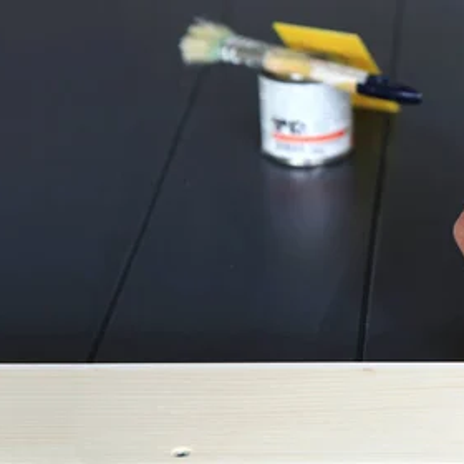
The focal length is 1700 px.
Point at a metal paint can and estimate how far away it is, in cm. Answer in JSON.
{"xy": [304, 121], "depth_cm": 125.2}
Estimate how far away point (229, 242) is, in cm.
117.1
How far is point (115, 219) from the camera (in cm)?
120.0
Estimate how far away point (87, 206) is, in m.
1.21
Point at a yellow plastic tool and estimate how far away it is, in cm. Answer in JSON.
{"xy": [337, 53], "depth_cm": 129.0}
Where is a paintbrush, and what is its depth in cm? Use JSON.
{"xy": [284, 62], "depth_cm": 125.4}
